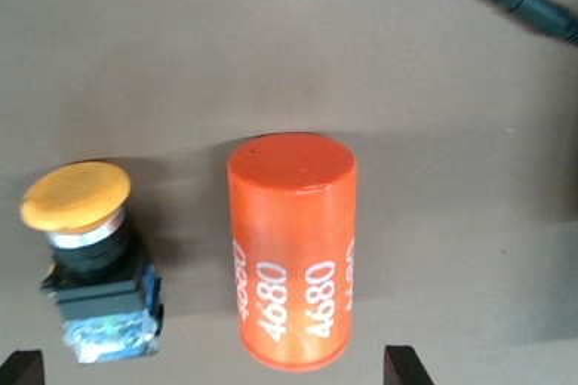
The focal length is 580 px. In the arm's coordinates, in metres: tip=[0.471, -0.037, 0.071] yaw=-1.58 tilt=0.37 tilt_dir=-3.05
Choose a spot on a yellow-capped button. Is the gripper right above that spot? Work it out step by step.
Yellow-capped button: pixel (94, 262)
Where the gripper would land: (219, 205)
Offset right in the image ≈ -0.046 m
Offset up in the image ≈ -0.004 m
Image right, in the arm's axes = (cos(yaw), sin(yaw)) = (cos(-1.58), sin(-1.58)) = (-0.009, -1.000)
Image up, in the arm's axes = (-sin(yaw), cos(yaw)) = (1.000, -0.009)
Move = offset right · image right + offset up · image up = -0.046 · (-0.009, -1.000) + (-0.004) · (1.000, -0.009) = (-0.004, 0.046) m
Goal = tip + move = (0.471, -0.037) + (-0.004, 0.046) = (0.467, 0.009) m
Length of the move = √((-0.004)² + 0.046²) = 0.046 m
Lined up (within 0.02 m)? 0.046 ≥ 0.02, so no
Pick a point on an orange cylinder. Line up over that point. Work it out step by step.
Orange cylinder: pixel (292, 249)
Where the gripper would land: (219, 205)
Offset right in the image ≈ 0.026 m
Offset up in the image ≈ 0.008 m, after correcting for the viewing angle (in raw pixels, the point is below the landing spot)
Image right, in the arm's axes = (cos(yaw), sin(yaw)) = (cos(-1.58), sin(-1.58)) = (-0.009, -1.000)
Image up, in the arm's axes = (-sin(yaw), cos(yaw)) = (1.000, -0.009)
Move = offset right · image right + offset up · image up = 0.026 · (-0.009, -1.000) + 0.008 · (1.000, -0.009) = (0.008, -0.026) m
Goal = tip + move = (0.471, -0.037) + (0.008, -0.026) = (0.479, -0.063) m
Length of the move = √(0.008² + (-0.026)²) = 0.027 m
Lined up to begin with (within 0.02 m)? 0.027 ≥ 0.02, so no
